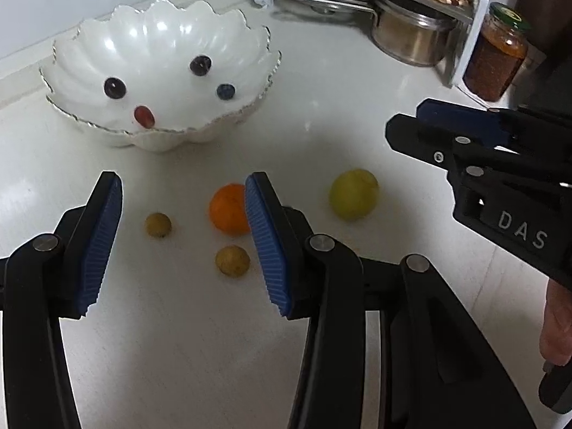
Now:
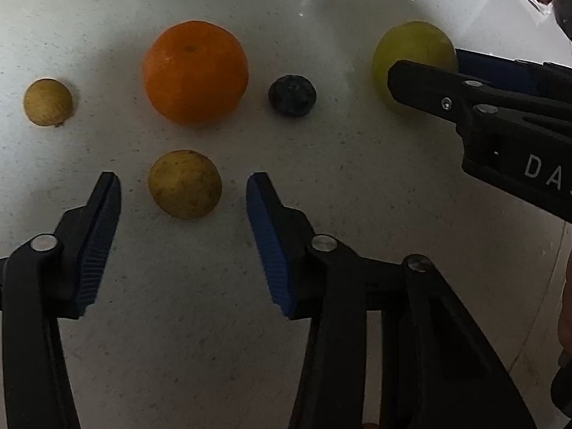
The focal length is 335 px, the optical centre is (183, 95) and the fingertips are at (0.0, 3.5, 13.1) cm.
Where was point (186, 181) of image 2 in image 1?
[234, 258]
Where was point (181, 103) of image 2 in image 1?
[230, 224]
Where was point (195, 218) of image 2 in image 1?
[238, 276]
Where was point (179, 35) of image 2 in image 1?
[228, 191]
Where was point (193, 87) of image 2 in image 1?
[236, 217]
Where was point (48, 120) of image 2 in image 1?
[158, 234]
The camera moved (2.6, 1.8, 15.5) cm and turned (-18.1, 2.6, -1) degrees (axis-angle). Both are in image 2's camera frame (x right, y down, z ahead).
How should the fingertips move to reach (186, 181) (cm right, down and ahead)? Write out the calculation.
Match in image 1: (234, 258)
Lens distortion: too large to triangulate
Depth ~ 11.5 cm
Right of the camera = (x - centre x) * depth / focal length = (186 - 183) * 11.5 / 335 = 0.1 cm
Down from the camera = (y - centre y) * depth / focal length = (181 - 95) * 11.5 / 335 = 3.0 cm
From the fingertips = (right, down, depth) - fingertips = (0.1, 3.0, 11.5) - (0.0, 3.5, 13.1) = (0.1, -0.5, -1.6) cm
Between the fingers? yes
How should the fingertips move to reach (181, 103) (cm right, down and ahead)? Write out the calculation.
Match in image 1: (230, 224)
Lens distortion: too large to triangulate
Depth ~ 13.1 cm
Right of the camera = (x - centre x) * depth / focal length = (181 - 183) * 13.1 / 335 = -0.1 cm
Down from the camera = (y - centre y) * depth / focal length = (103 - 95) * 13.1 / 335 = 0.3 cm
From the fingertips = (right, down, depth) - fingertips = (-0.1, 0.3, 13.1) - (0.0, 3.5, 13.1) = (-0.1, -3.2, 0.0) cm
Between the fingers? no
